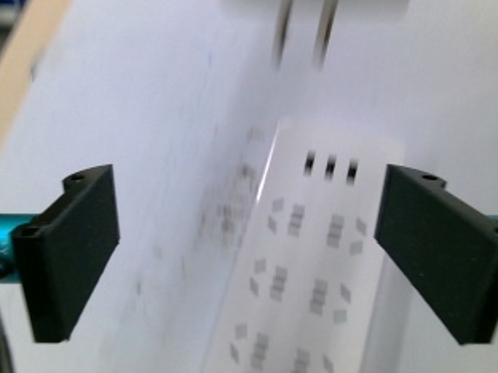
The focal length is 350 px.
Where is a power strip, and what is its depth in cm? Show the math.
Location: (292, 322)
Edge pixels: (243, 243), (378, 273)
Apparent size = √((378 − 243)² + (273 − 243)²) = 138 px
Actual size ≈ 8.6 cm
Depth = focal length × actual size ÷ apparent size = 350 × 8.6 ÷ 138 = 21.8 cm
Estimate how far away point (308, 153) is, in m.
0.279
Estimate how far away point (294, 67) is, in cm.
31.3
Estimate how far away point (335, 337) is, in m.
0.203
